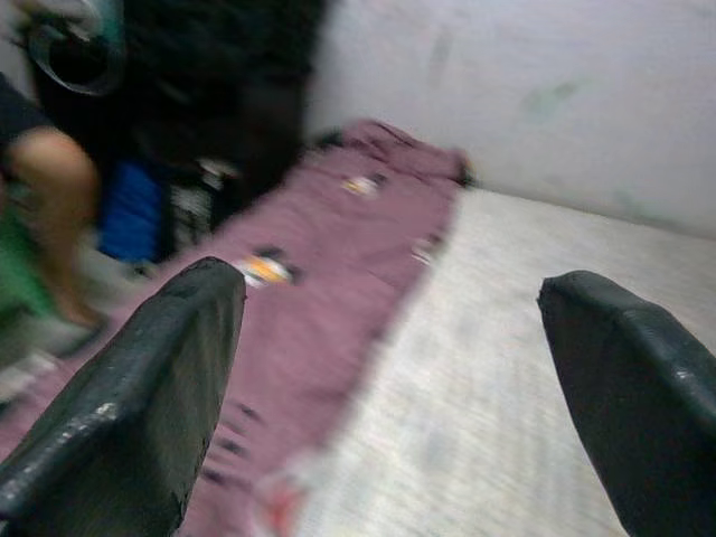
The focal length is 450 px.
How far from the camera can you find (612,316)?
0.076m

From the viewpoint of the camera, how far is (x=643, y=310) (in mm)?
74

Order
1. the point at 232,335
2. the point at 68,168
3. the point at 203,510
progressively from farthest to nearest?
the point at 68,168
the point at 203,510
the point at 232,335

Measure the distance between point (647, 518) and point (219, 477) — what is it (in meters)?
0.440

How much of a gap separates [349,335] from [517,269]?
0.448m

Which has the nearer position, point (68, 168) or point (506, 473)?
point (506, 473)

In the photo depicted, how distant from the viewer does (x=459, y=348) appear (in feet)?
2.244

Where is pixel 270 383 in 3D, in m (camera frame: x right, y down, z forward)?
(-0.104, 0.145, 0.557)

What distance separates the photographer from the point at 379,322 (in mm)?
688

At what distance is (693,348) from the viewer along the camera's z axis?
0.217 feet

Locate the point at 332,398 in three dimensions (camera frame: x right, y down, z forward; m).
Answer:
(-0.027, 0.159, 0.541)

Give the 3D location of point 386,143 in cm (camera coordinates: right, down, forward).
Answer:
(8.9, -34.6, 130.7)

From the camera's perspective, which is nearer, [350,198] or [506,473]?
[506,473]

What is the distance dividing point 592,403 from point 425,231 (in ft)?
2.924

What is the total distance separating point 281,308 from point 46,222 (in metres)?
0.631

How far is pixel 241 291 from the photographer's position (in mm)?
99

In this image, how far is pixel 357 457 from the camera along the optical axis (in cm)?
50.2

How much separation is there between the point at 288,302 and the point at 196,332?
2.112 ft

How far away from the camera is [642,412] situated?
68mm

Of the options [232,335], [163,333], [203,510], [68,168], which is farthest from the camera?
[68,168]

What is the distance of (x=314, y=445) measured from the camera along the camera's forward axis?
48.5 cm

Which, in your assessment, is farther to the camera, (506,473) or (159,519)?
(506,473)

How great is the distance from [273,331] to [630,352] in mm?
604
